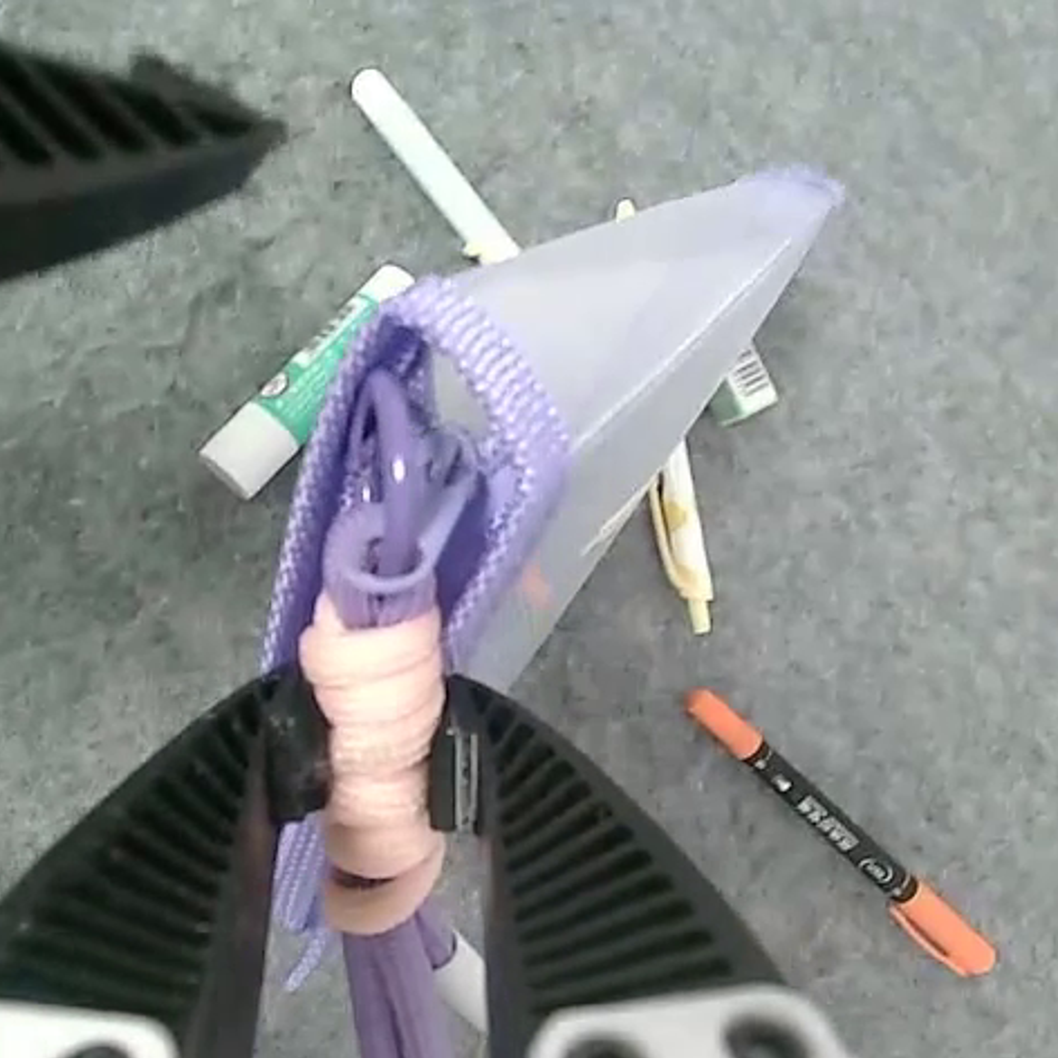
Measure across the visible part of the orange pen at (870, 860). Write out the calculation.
Real size ≈ 14.0 cm
Edges: (699, 689), (985, 974)
Size in pixels = √((985 - 699)² + (974 - 689)²) = 404 px
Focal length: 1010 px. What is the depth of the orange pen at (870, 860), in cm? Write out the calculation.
Distance from the camera = focal length · real size / size in pixels = 1010 · 14.0 / 404 = 35.0 cm
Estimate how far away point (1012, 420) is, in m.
0.377
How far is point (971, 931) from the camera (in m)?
0.340
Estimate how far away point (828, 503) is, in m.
0.353
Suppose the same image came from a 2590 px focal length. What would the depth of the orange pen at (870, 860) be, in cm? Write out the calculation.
Distance from the camera = focal length · real size / size in pixels = 2590 · 14.0 / 404 = 89.8 cm
